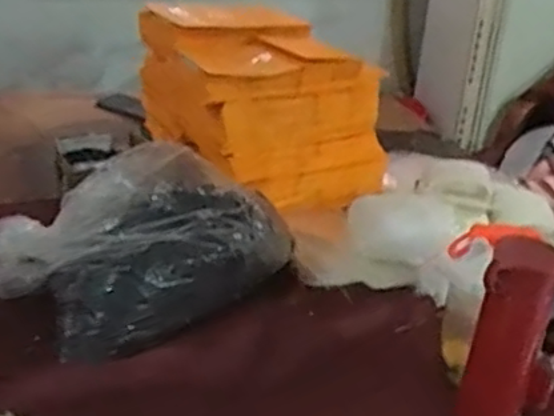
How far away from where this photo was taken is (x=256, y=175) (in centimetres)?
116.3

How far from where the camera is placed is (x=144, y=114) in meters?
1.440

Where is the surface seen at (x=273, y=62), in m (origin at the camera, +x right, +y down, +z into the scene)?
(-0.005, -0.222, 1.179)

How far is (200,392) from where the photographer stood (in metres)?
0.846

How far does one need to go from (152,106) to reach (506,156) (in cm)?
94.9

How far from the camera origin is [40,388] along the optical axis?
2.695 feet

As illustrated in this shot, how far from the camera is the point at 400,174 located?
4.333 feet

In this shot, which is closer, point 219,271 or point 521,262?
point 521,262

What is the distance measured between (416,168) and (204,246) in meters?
0.547

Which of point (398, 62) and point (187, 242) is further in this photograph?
point (398, 62)

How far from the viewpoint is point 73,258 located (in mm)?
877

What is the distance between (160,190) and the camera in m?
0.932

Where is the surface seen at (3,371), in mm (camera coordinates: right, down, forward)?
(-303, 181, 846)

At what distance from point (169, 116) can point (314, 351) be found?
656 millimetres

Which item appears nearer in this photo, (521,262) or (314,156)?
(521,262)

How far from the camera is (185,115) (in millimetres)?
1382

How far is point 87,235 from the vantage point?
2.932ft

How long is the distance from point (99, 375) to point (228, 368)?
141mm

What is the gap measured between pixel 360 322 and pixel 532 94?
50.14 inches

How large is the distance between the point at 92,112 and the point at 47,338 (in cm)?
75.2

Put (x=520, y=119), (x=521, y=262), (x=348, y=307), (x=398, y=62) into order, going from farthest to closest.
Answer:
(x=398, y=62)
(x=520, y=119)
(x=348, y=307)
(x=521, y=262)

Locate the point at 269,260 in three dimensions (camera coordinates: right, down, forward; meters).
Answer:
(-0.009, 0.066, 0.966)

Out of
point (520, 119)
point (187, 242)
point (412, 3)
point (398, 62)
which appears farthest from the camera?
point (398, 62)
